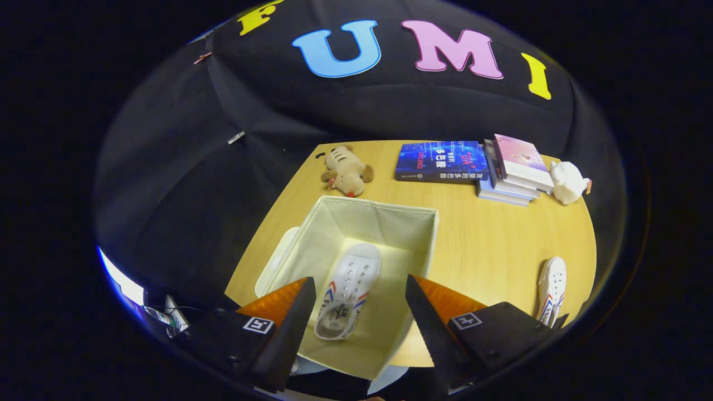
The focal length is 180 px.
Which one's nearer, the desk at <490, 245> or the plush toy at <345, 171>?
the desk
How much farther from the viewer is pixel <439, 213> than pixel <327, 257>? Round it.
roughly 7 centimeters
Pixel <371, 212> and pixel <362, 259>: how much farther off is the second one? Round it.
roughly 7 centimeters
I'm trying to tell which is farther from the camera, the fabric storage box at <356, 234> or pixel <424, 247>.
the fabric storage box at <356, 234>
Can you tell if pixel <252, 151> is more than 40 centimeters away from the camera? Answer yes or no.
yes
